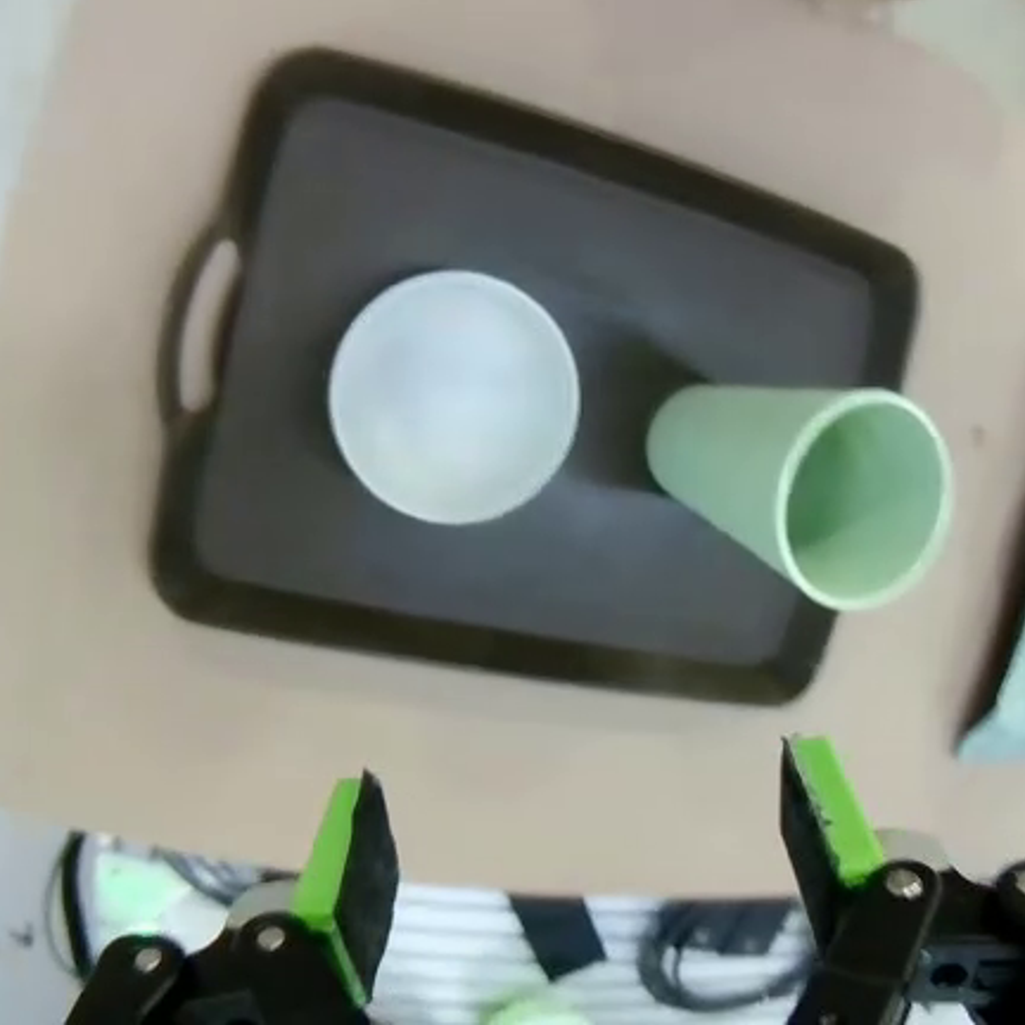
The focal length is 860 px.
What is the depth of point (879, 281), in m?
0.534
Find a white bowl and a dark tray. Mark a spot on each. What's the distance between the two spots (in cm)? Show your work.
White bowl: pixel (454, 373), depth ≈ 44.0 cm
Dark tray: pixel (376, 176), depth ≈ 42.5 cm
Offset in the image plane ≈ 11.1 cm
Depth offset = 44.0 - 42.5 = 1.5 cm
Straight-line distance = √(offset in the image plane² + depth offset²) = √(11.1² + 1.5²) = 11.2 cm
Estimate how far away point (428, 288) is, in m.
0.434
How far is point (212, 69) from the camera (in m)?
0.384
